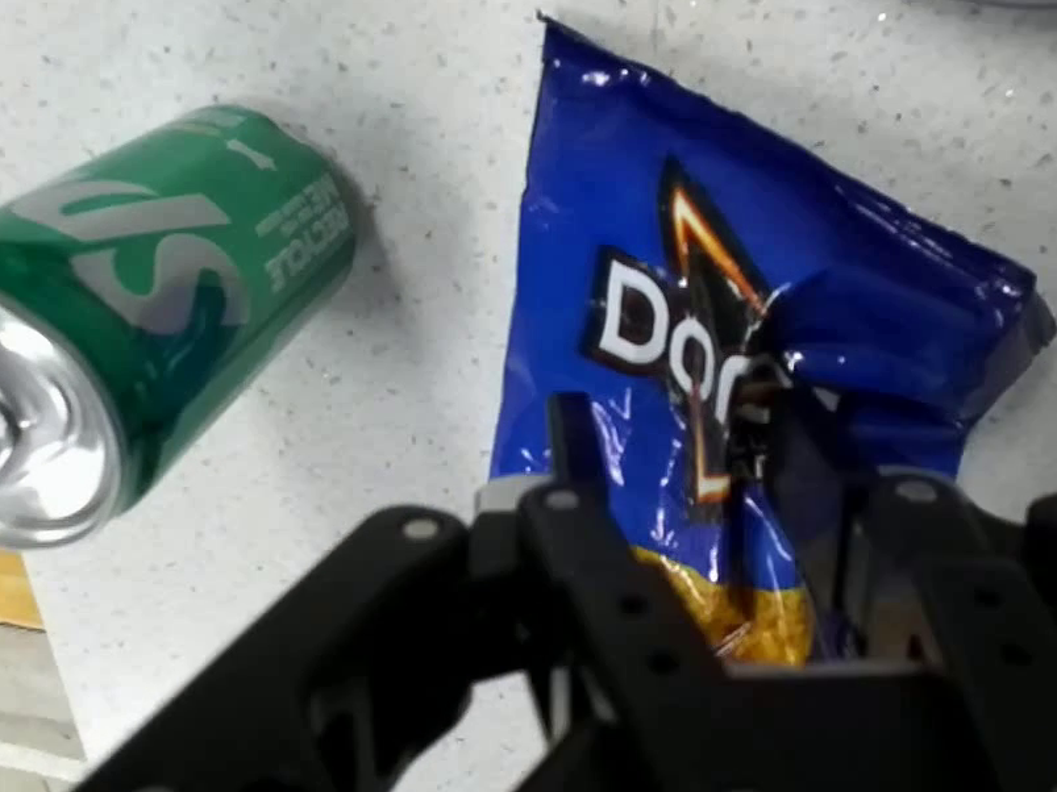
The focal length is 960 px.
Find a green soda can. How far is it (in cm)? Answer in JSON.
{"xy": [53, 342], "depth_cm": 14.6}
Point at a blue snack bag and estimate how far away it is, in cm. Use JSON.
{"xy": [772, 283], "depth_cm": 16.7}
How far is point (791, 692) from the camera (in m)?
0.091
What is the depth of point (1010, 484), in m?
0.234
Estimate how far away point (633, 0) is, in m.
0.205
